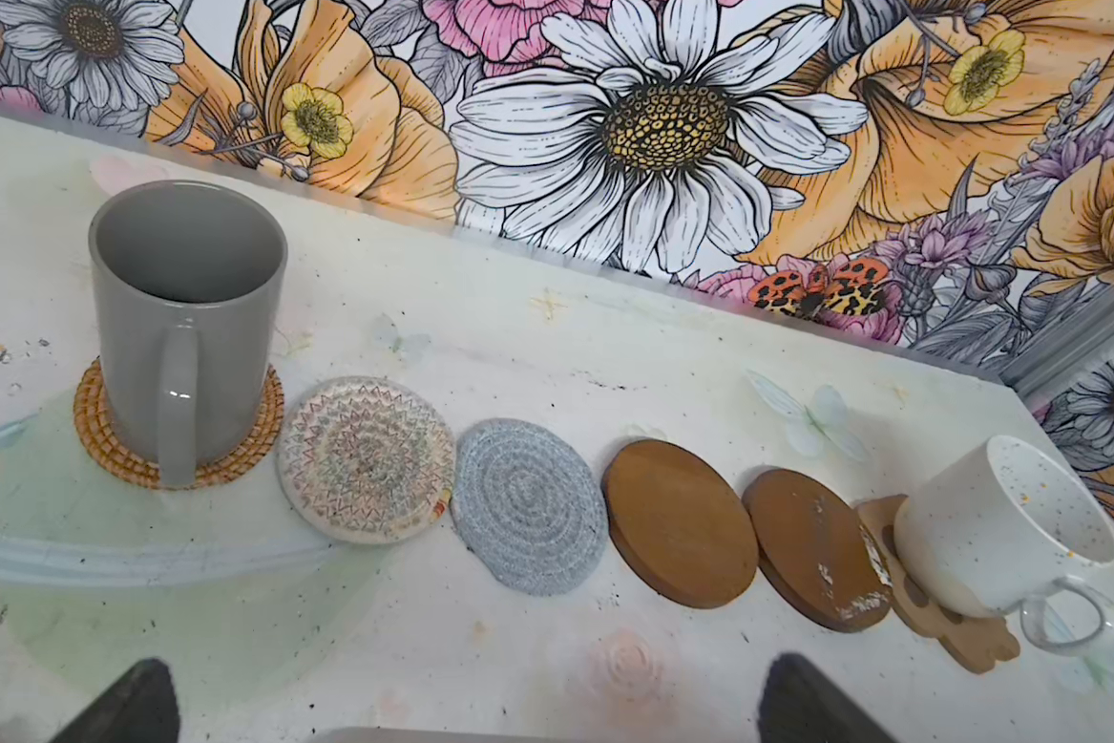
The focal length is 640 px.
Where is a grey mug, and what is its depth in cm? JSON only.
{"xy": [179, 315], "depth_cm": 25.9}
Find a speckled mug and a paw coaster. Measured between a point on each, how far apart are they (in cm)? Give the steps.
Speckled mug: pixel (998, 522), depth: about 40.6 cm
Paw coaster: pixel (970, 642), depth: about 44.4 cm
Offset across the image: about 8.8 cm
Depth offset = 44.4 - 40.6 = 3.8 cm
Total distance = sqrt(offset across the image^2 + depth offset^2) = sqrt(8.8^2 + 3.8^2) = 9.6 cm
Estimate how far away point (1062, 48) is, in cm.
51.1
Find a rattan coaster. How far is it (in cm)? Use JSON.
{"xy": [96, 425], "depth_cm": 33.6}
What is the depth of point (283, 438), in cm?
36.5
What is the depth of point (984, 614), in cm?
43.6
